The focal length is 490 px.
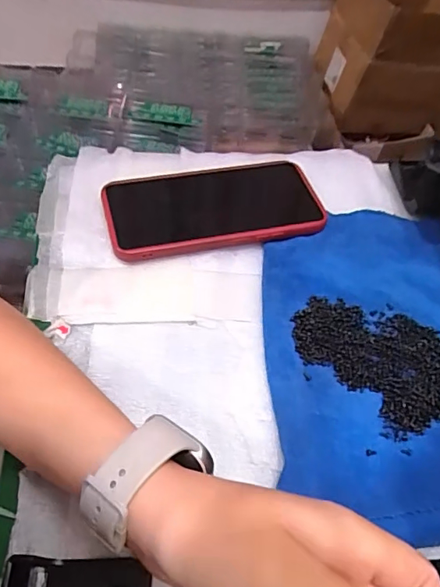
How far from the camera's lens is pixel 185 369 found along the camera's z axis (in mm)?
308

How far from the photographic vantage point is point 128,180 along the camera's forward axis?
38.5cm

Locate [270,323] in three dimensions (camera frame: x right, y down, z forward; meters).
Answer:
(0.034, 0.021, 0.334)

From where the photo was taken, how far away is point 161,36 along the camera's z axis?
1438mm

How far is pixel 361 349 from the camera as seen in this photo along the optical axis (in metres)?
0.32

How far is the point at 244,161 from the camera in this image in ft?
1.37

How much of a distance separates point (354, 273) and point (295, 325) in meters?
0.07

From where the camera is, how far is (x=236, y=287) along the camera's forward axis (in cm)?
34.9

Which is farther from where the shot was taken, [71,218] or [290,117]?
[290,117]

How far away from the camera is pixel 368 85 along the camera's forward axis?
142.2 centimetres

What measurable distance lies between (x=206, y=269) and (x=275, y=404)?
113 mm

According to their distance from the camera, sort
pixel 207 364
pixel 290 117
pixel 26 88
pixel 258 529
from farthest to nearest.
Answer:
pixel 290 117 → pixel 26 88 → pixel 207 364 → pixel 258 529

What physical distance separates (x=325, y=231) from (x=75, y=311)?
197 mm

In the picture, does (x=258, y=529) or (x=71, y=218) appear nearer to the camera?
(x=258, y=529)

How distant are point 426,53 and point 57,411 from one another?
1.41m

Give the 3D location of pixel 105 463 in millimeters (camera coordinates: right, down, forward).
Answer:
(-47, 70, 194)

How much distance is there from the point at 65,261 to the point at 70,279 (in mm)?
17

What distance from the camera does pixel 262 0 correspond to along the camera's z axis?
1.45 m

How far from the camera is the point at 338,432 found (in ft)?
0.95

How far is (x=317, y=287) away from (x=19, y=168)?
24.79 inches

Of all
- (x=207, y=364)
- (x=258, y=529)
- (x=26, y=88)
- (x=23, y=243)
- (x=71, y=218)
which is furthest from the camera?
(x=26, y=88)

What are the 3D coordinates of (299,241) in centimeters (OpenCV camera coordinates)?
(6.0, -3.8, 37.6)

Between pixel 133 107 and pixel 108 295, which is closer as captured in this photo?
pixel 108 295
